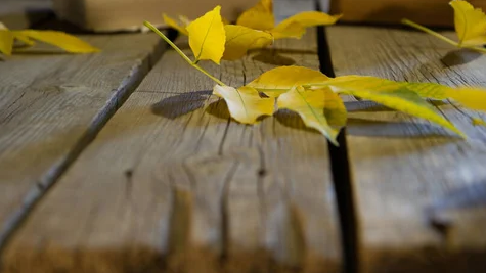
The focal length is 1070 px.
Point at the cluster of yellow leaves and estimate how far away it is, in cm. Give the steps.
Position in the image: (295, 79)
Edge pixels: (144, 24), (460, 134)
Size in the image = √((460 − 144)² + (134 − 24)²) = 335 px
Physical size ≈ 18.8 cm
Depth = focal length × physical size / size in the image = 1070 × 18.8 / 335 = 60.0 cm
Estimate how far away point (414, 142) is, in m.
0.56
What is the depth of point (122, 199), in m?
0.51
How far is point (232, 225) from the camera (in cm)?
49.0
